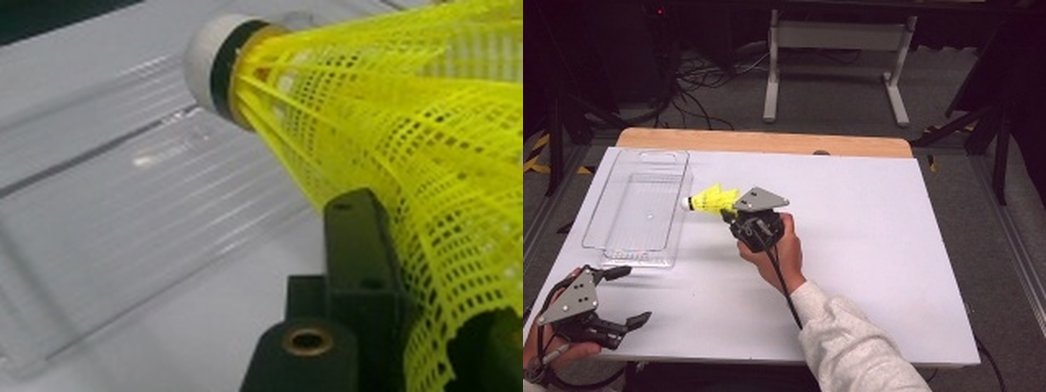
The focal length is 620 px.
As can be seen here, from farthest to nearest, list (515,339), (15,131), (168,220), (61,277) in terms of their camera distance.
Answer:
(15,131) → (168,220) → (61,277) → (515,339)

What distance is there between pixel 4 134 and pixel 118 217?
0.092 m

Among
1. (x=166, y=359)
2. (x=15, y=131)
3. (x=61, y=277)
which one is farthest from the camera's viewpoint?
(x=15, y=131)

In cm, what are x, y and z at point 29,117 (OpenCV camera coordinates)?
(-11.9, -4.0, 33.6)

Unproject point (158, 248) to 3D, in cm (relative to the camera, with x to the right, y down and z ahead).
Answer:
(-4.2, 2.2, 26.3)

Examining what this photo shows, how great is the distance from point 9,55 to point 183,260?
0.559 ft

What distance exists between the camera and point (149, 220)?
0.275 metres

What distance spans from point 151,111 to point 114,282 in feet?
0.379

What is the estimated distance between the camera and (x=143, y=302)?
0.243 meters

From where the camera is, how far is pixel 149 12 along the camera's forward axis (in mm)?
364

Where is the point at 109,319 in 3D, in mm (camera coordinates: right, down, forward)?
(-56, 46, 238)

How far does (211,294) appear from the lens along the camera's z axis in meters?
0.245

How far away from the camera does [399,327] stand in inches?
3.06

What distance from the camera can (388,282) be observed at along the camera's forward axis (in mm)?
78

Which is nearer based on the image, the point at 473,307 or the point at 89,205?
the point at 473,307

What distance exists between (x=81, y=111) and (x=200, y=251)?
0.409 ft

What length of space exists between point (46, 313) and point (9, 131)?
0.411 feet

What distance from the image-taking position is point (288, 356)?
68 millimetres

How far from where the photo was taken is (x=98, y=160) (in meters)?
0.189

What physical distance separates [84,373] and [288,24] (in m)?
0.264

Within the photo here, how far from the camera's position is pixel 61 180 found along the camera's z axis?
7.29 inches

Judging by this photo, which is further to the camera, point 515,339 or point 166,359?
point 166,359
